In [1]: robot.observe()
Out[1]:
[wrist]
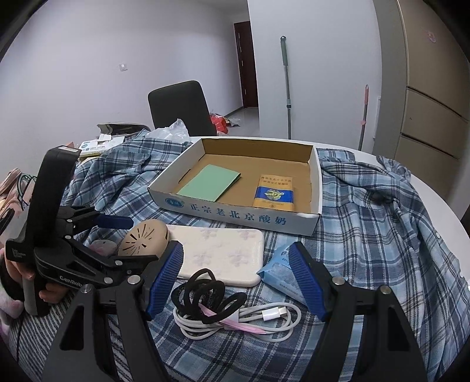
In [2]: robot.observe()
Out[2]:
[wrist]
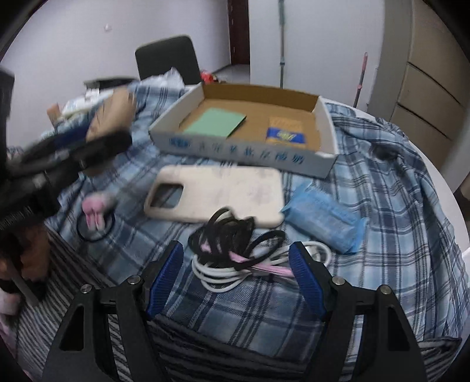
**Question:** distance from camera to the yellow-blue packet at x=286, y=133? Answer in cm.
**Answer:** 22.7

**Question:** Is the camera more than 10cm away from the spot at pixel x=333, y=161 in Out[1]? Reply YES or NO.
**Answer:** YES

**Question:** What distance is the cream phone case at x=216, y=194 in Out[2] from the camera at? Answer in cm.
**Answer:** 18.3

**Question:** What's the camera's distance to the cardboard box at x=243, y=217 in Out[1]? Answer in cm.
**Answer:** 21.8

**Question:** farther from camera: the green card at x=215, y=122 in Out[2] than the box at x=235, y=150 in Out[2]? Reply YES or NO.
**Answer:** YES

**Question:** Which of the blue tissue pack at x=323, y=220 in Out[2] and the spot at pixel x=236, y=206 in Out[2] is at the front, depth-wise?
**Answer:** blue tissue pack at x=323, y=220 in Out[2]

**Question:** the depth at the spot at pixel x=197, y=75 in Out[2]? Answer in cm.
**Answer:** 95.0

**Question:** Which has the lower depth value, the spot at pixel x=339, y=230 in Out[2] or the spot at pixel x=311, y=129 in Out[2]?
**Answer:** spot at pixel x=339, y=230 in Out[2]

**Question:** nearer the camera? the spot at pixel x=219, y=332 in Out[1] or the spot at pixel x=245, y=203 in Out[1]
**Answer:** spot at pixel x=219, y=332 in Out[1]

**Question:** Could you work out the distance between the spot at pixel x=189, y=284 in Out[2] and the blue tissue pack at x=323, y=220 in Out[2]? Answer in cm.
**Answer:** 12.6

